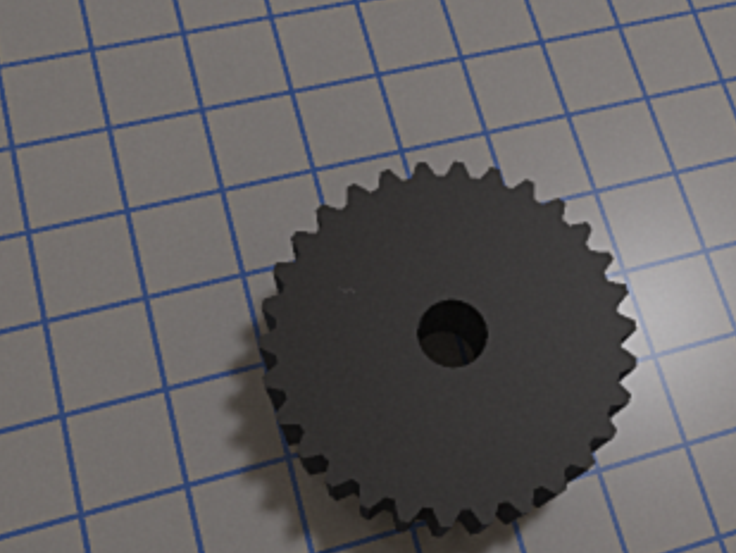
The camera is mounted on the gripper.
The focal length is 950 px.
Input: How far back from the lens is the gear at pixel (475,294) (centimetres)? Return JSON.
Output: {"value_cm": 12.3}
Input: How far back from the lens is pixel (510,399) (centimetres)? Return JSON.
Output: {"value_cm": 11.9}
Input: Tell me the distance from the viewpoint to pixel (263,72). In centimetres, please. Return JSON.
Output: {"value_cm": 15.1}
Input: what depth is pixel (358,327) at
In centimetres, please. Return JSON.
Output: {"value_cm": 12.2}
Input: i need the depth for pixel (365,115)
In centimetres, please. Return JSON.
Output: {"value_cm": 14.9}
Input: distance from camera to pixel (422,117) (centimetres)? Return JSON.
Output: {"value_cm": 14.9}
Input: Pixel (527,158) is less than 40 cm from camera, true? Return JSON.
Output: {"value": true}
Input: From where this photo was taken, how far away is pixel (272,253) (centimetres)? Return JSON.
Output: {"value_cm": 14.1}
